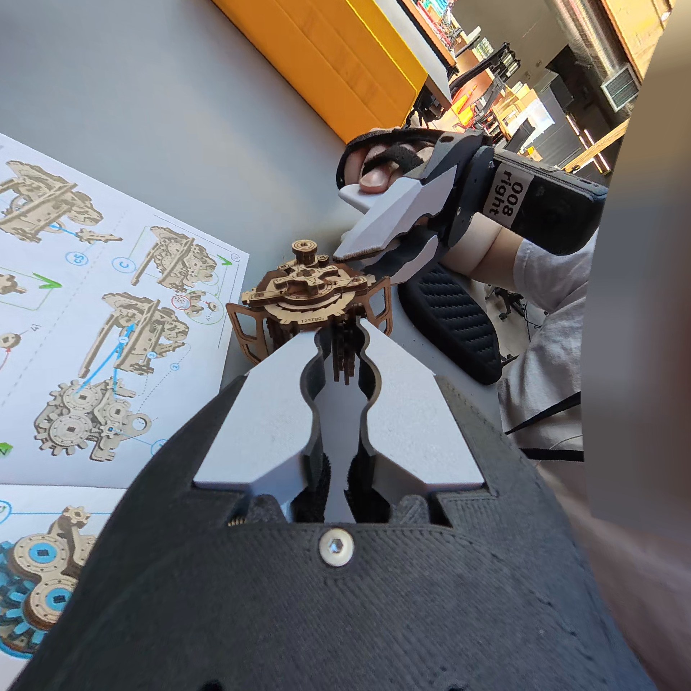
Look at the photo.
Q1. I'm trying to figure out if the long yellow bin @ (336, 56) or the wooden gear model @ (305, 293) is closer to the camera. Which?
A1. Between the long yellow bin @ (336, 56) and the wooden gear model @ (305, 293), the lens is nearest to the wooden gear model.

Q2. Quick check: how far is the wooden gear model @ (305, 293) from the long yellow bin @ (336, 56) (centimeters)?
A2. The vector from the wooden gear model @ (305, 293) to the long yellow bin @ (336, 56) has a length of 37.3 centimetres.

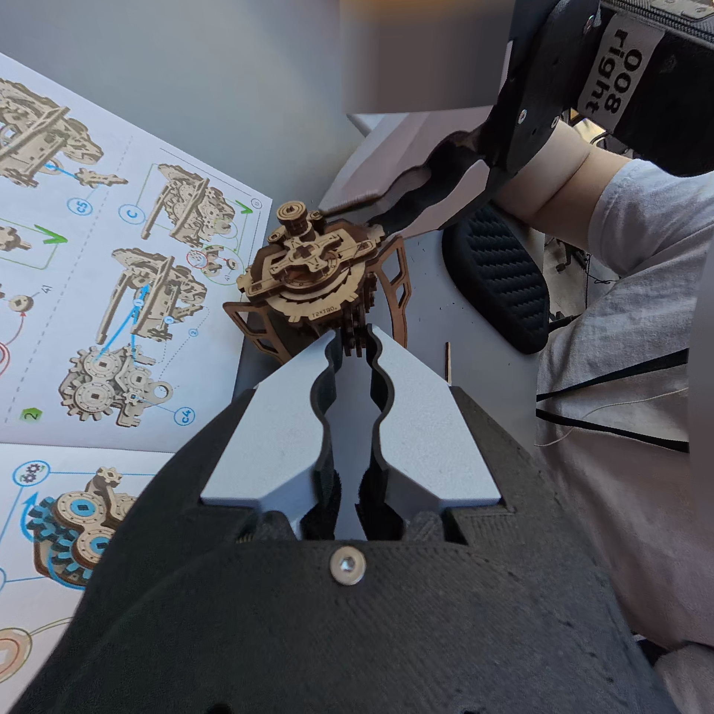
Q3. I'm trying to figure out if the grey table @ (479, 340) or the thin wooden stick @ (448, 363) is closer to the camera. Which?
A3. Between the grey table @ (479, 340) and the thin wooden stick @ (448, 363), the lens is nearest to the thin wooden stick.

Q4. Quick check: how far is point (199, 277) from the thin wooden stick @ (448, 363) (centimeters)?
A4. The vector from point (199, 277) to the thin wooden stick @ (448, 363) has a length of 19.4 centimetres.

